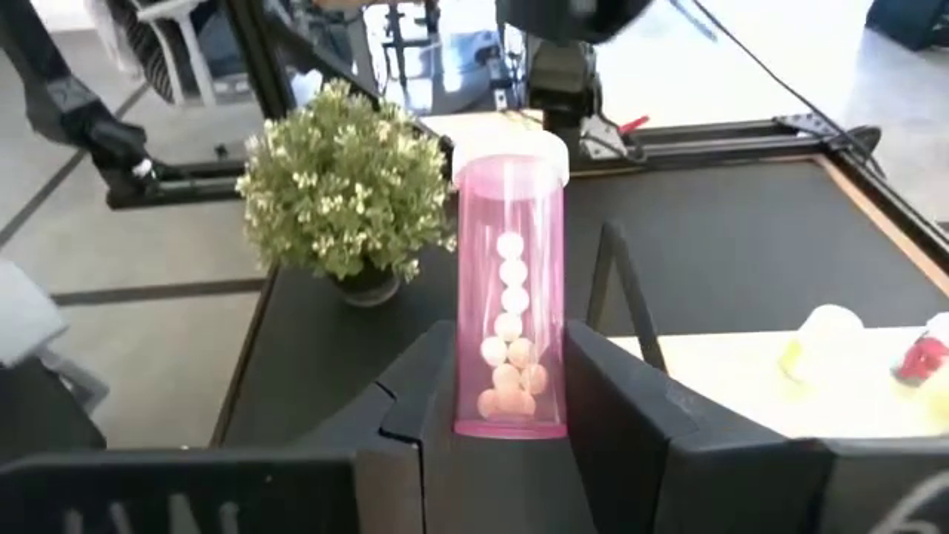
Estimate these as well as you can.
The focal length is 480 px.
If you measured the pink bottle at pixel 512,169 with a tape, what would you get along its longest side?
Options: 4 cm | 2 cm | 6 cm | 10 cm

6 cm

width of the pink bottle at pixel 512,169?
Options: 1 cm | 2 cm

2 cm

